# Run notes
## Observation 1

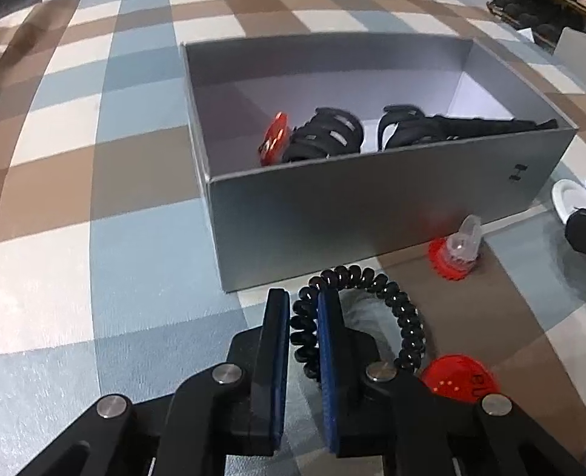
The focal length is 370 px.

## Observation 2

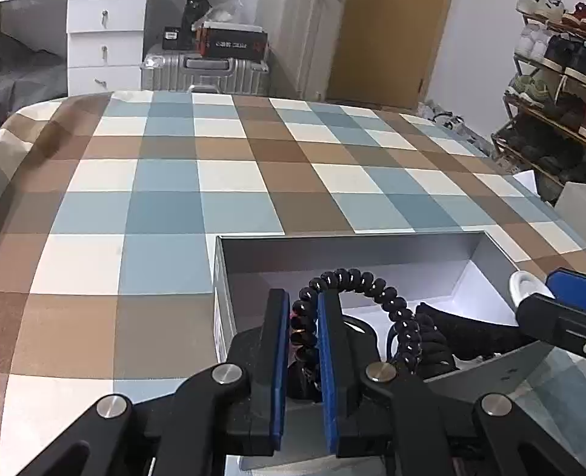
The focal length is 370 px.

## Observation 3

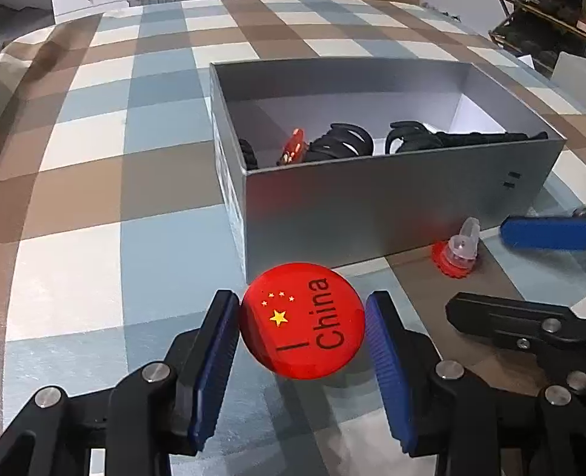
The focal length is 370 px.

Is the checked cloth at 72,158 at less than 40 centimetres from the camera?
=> yes
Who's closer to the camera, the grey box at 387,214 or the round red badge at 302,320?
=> the round red badge
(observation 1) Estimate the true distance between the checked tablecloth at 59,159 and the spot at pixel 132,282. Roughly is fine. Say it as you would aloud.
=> eleven centimetres
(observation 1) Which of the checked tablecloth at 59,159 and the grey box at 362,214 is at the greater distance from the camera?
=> the checked tablecloth
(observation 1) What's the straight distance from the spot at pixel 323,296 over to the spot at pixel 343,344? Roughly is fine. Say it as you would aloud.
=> three centimetres
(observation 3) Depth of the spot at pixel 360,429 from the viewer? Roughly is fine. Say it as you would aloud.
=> thirteen centimetres
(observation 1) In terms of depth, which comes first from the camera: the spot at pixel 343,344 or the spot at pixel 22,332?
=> the spot at pixel 343,344
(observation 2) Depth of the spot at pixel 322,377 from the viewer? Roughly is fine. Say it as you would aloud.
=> nine centimetres
